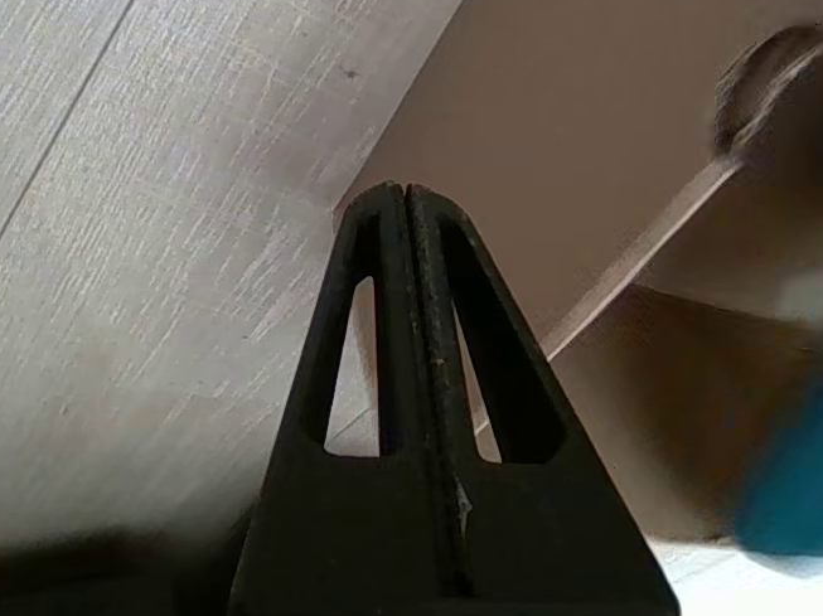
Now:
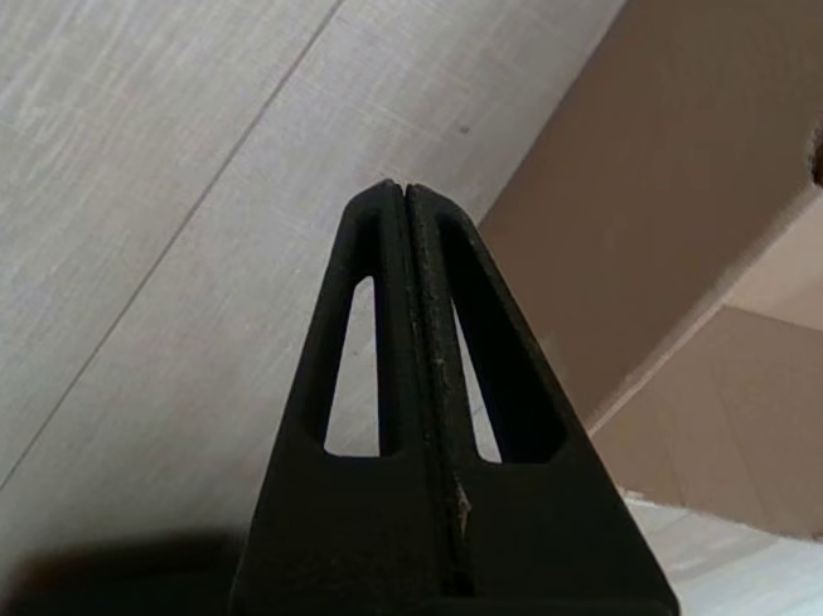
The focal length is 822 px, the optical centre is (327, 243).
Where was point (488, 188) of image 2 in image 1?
[373, 137]
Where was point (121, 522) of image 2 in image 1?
[0, 529]
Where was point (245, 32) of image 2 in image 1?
out of view
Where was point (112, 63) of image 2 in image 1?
out of view
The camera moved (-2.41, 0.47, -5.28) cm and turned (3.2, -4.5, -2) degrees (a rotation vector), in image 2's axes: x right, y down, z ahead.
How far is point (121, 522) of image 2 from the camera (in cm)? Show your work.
Match in image 1: (0, 529)
Lens distortion: small
Without the rotation = (0, 529) rotated by (-3.2, 4.5, 2) degrees = (56, 562)
Disparity in x = 56 - 121 = -65 px
Pixels from centre = 56 - 327 = -271 px
Depth = (focal length * move right - pixels from centre * move ahead) / disparity = (822 * (-2.41) - (-271) * (-5.28)) / (-65) = (-1981.02 - 1430.88) / (-65) = -3411.9 / (-65) = 52.5 cm
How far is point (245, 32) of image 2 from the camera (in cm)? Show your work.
Match in image 1: out of view, so can't triangulate
Depth: about 29.8 cm
